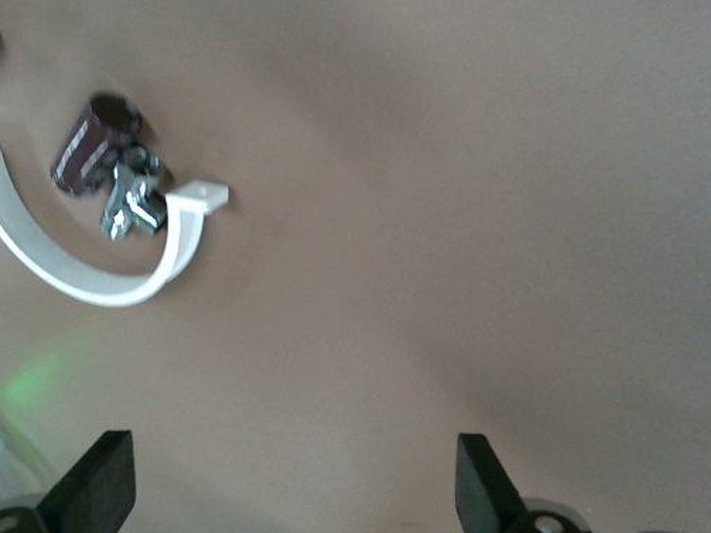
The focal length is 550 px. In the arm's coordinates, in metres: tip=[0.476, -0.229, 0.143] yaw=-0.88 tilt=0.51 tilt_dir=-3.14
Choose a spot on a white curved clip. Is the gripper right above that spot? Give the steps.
White curved clip: pixel (78, 279)
Spot straight below the gripper: (402, 251)
Gap right in the image ≈ -0.219 m
Gap up in the image ≈ -0.048 m
Image right, in the arm's axes = (cos(yaw), sin(yaw)) = (cos(-0.88), sin(-0.88)) = (0.637, -0.771)
Image up, in the arm's axes = (-sin(yaw), cos(yaw)) = (0.771, 0.637)
Move = gap right × image right + gap up × image up = -0.219 × (0.637, -0.771) + (-0.048) × (0.771, 0.637) = (-0.177, 0.138) m
Goal = tip + move = (0.476, -0.229) + (-0.177, 0.138) = (0.299, -0.091) m
Distance to move = √((-0.177)² + 0.138²) = 0.224 m
Lined up (within 0.02 m)? 0.224 ≥ 0.02, so no
